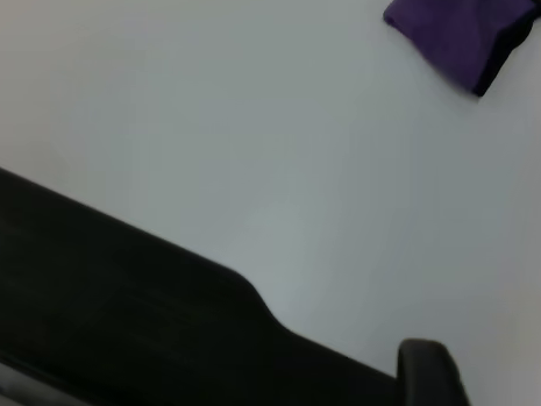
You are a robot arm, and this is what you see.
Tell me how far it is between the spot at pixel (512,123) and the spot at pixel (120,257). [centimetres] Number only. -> 110.0
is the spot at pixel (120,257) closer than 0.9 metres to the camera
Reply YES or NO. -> NO.
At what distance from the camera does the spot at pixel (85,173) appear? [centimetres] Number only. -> 55.4
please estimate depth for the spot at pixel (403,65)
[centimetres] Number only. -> 56.8
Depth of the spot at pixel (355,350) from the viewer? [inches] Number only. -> 20.8
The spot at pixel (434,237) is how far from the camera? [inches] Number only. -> 21.4
